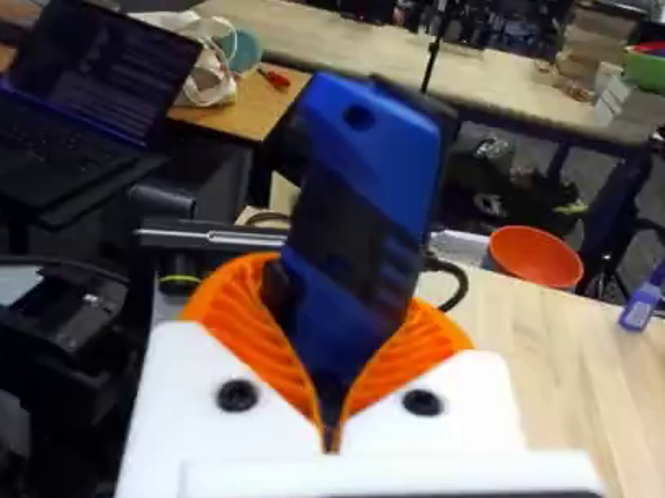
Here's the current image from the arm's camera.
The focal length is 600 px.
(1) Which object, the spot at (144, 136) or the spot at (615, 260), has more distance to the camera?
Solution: The spot at (615, 260).
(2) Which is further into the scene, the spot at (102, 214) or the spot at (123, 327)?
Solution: The spot at (102, 214).
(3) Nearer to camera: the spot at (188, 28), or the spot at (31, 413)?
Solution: The spot at (31, 413).
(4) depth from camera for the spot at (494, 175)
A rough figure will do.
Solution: Approx. 2.7 m.
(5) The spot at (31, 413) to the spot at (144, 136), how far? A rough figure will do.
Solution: Approx. 0.6 m.
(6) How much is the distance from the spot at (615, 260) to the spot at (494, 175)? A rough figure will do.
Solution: Approx. 0.6 m.
